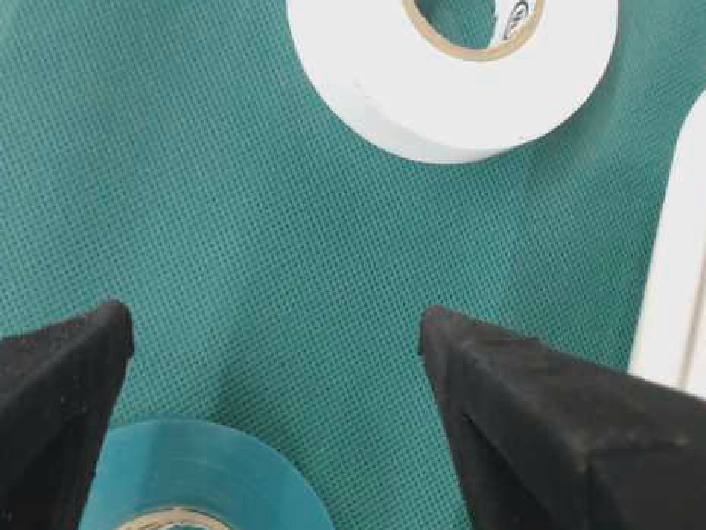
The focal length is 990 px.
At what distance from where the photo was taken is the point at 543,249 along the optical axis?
247 mm

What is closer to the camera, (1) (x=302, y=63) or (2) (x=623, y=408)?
(2) (x=623, y=408)

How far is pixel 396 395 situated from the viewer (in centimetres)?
23.0

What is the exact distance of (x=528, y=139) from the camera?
0.228 m

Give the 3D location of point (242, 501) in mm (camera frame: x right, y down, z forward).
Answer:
(-22, 48, 198)

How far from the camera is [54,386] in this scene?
114mm

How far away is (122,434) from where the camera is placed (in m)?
0.192

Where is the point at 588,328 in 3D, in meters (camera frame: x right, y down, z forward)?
(0.058, 0.016, 0.249)

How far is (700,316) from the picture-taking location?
25.8cm

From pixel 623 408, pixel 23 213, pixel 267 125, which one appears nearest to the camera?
pixel 623 408

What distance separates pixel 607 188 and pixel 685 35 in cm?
4.9

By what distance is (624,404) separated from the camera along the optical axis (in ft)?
0.341

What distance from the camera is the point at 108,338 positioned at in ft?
0.450

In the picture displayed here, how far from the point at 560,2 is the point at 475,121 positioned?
3.7 centimetres

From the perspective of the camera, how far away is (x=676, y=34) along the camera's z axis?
0.877ft

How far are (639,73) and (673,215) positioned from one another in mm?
66

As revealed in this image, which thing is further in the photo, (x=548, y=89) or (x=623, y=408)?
(x=548, y=89)

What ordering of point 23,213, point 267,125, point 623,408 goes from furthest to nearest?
point 267,125
point 23,213
point 623,408

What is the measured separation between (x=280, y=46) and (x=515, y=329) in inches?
3.45

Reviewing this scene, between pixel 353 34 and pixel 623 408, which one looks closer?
pixel 623 408

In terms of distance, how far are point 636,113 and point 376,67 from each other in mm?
81

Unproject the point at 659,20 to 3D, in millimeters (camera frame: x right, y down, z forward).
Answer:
(80, -64, 266)

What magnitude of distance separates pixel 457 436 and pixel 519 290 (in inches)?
4.31
